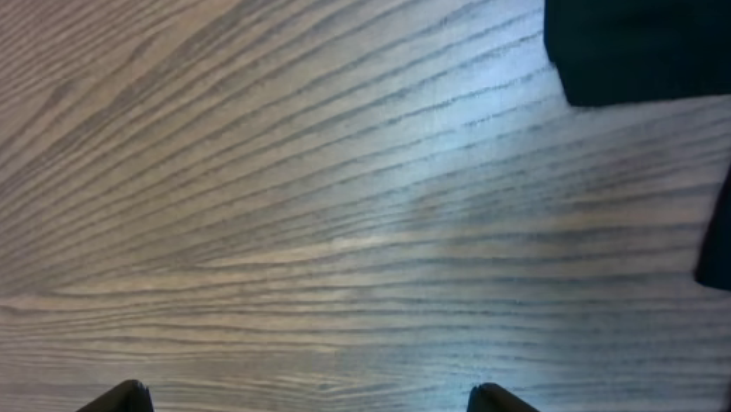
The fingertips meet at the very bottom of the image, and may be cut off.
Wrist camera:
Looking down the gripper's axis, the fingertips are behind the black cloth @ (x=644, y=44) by 3.3 inches.
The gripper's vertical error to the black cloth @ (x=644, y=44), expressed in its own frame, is 2.7 inches up.
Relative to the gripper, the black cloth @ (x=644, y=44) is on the right.
